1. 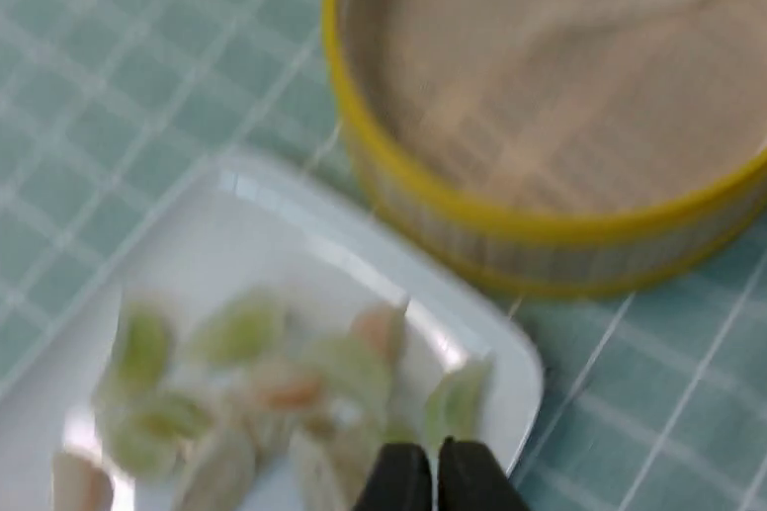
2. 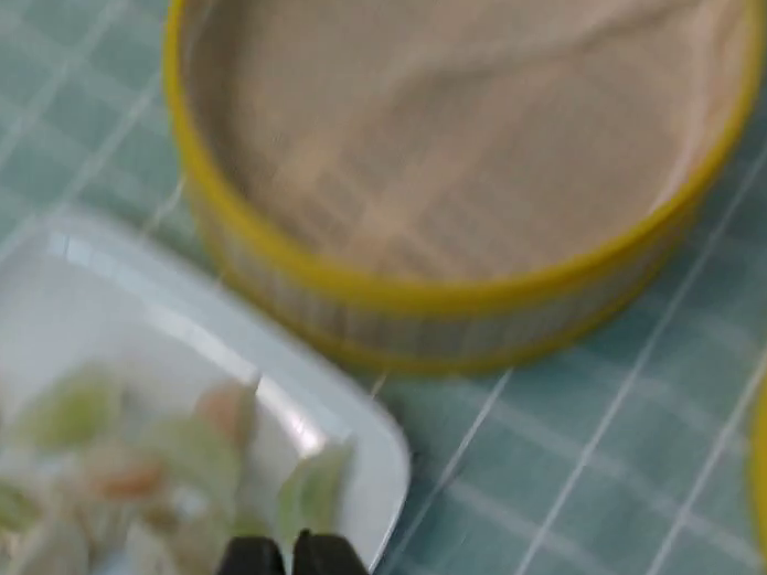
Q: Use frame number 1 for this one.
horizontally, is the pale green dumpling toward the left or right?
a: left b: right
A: a
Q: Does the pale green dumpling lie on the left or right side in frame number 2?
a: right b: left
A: b
